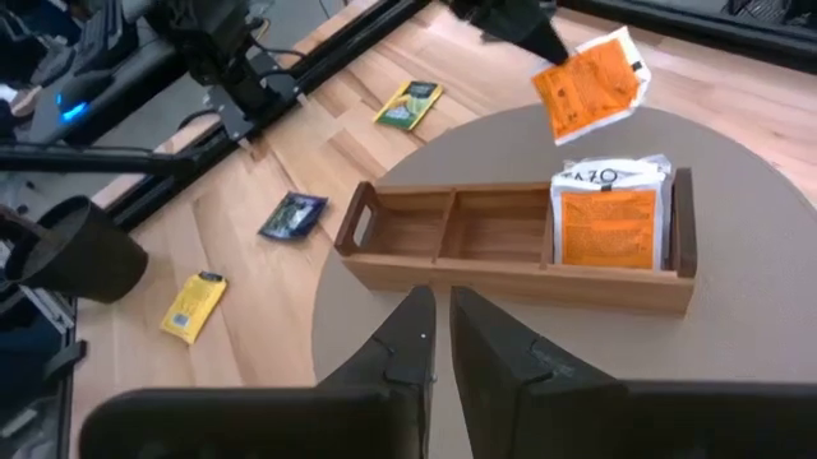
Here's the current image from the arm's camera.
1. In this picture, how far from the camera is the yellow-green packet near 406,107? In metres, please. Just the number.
0.499
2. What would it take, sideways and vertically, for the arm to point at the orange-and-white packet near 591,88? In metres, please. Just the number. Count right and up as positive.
0.129, 0.049
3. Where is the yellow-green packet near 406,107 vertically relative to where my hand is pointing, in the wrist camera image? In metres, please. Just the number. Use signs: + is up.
0.022
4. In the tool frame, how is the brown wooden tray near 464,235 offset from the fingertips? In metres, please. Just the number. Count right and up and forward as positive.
0.038, -0.069, 0.231
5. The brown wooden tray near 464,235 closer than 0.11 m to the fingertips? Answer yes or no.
no
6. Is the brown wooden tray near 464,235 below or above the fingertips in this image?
above
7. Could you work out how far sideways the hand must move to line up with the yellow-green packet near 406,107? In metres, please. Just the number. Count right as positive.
-0.010
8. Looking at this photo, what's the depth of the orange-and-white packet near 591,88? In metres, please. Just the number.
0.310
